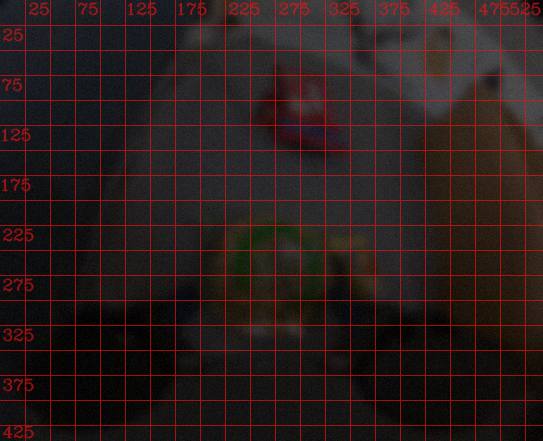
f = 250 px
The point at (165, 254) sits 16.4 cm from the camera.
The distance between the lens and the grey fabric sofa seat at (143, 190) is 17.5 cm.
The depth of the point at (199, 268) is 16.6 cm.
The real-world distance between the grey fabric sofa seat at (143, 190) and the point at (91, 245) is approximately 5.8 cm.
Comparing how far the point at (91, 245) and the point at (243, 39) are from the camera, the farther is the point at (243, 39).
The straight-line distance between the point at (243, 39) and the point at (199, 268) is 30.8 cm.
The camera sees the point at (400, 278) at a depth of 20.1 cm.
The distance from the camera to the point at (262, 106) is 22.8 cm.
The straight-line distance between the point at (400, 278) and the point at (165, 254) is 19.7 cm.
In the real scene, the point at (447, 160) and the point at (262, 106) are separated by 21.8 cm, point to point.
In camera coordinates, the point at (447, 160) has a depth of 22.9 cm.
